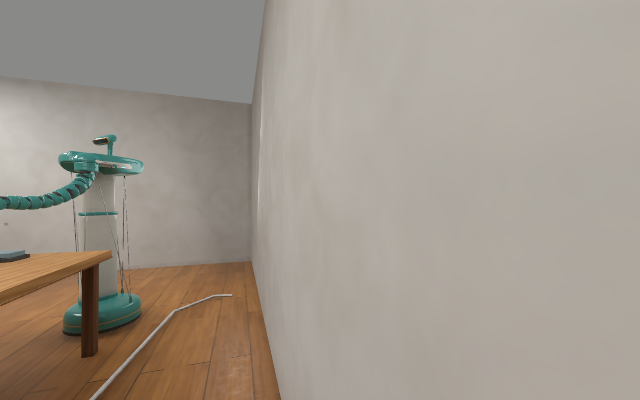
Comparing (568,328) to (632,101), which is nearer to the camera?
(632,101)

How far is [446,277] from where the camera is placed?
296 millimetres

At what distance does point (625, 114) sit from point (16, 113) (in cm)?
616.7

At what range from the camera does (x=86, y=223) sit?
2294mm

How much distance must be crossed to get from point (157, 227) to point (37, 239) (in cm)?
161.1

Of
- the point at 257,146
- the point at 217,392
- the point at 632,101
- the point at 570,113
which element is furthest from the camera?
the point at 257,146

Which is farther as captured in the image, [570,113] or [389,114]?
[389,114]

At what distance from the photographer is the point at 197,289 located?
128.96 inches

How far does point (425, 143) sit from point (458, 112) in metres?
0.057

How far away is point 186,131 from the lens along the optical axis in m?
4.561

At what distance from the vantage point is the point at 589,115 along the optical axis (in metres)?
0.176

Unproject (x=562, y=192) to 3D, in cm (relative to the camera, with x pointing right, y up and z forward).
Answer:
(18.0, 0.6, 19.0)

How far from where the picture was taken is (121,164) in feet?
7.684

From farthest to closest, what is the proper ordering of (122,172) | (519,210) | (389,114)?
(122,172) → (389,114) → (519,210)

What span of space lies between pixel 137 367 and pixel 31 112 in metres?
4.584

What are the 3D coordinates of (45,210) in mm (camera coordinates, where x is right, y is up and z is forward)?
(-4239, -162, 3957)

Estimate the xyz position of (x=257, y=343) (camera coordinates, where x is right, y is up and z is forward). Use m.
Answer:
(-0.492, -1.130, 2.018)

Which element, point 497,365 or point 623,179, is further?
point 497,365

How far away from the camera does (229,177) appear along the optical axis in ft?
15.654

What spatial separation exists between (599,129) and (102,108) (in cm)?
568.1

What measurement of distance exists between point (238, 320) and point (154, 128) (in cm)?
373.2

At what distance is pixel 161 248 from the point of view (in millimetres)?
4425

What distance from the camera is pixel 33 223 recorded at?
3.912 meters
